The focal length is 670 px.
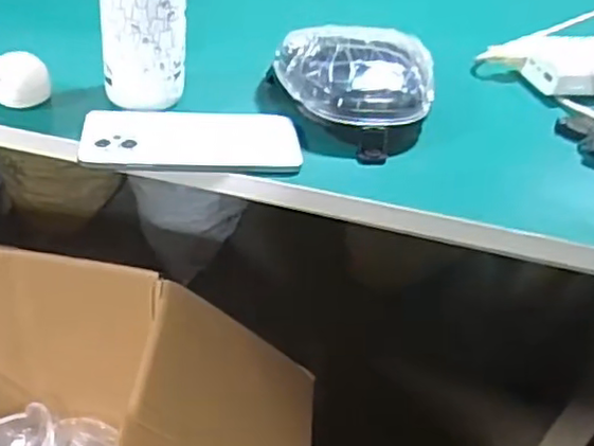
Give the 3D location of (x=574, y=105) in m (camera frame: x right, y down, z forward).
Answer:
(0.225, -0.095, 0.617)

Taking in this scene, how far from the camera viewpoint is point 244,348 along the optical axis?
0.729m

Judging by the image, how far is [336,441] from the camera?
1.354m

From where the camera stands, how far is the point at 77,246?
152.1cm

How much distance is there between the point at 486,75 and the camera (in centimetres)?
67.6

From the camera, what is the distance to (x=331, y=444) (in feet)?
4.446

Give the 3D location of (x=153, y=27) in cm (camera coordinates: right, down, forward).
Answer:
(-11.1, -14.3, 50.3)

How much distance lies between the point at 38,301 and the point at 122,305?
12.5 centimetres

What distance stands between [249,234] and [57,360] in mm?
724

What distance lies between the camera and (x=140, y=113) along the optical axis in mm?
521

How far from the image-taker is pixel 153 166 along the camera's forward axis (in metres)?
0.485

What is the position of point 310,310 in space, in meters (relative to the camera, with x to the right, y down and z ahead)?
(0.018, 0.193, 1.452)

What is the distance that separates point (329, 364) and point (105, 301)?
0.750 meters

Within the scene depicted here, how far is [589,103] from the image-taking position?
63.5cm

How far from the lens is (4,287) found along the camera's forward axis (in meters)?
0.797
